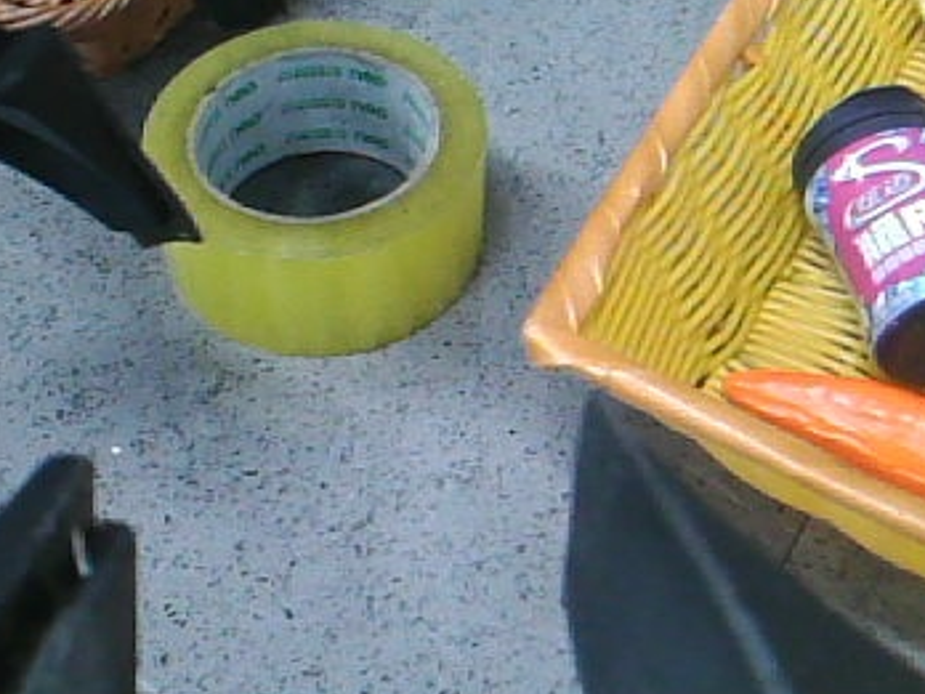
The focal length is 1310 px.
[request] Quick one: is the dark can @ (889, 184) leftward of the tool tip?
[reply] nope
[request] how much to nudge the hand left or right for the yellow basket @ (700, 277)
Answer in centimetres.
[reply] 10.7 centimetres right or so.
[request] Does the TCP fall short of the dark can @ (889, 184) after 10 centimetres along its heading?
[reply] yep
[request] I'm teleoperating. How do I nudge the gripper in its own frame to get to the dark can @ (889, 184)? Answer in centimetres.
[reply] You'd move 15.8 centimetres right, 6.1 centimetres down and 25.4 centimetres forward.
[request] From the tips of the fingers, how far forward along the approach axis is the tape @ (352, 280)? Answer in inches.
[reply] It's 10.1 inches.
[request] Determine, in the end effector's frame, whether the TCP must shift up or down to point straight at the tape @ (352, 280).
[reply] In the gripper's own frame, pointing straight at the tape @ (352, 280) requires the gripper to move down.
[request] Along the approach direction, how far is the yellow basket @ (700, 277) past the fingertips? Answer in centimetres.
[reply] Still 25.0 centimetres.
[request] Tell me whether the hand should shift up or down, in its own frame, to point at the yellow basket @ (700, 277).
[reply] It's down.
